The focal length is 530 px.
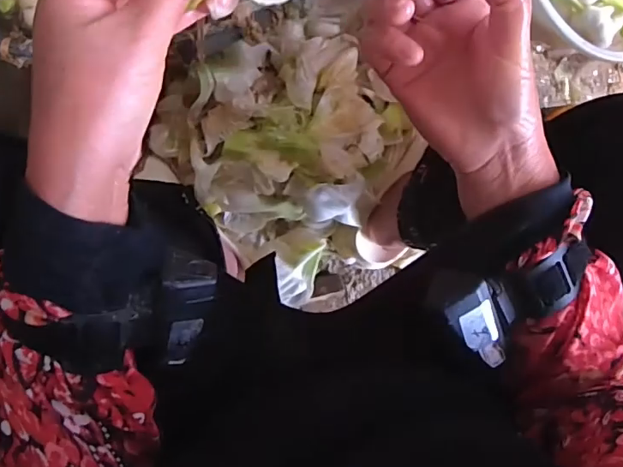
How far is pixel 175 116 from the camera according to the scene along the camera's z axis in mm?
551

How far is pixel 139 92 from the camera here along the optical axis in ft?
0.664

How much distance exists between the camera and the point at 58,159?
0.191 meters

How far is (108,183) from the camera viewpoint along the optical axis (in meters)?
0.213

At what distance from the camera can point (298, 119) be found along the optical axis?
0.555 meters

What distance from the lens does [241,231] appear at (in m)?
0.637

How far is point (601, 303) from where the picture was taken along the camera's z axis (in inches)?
11.46

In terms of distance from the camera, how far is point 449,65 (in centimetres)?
28.4
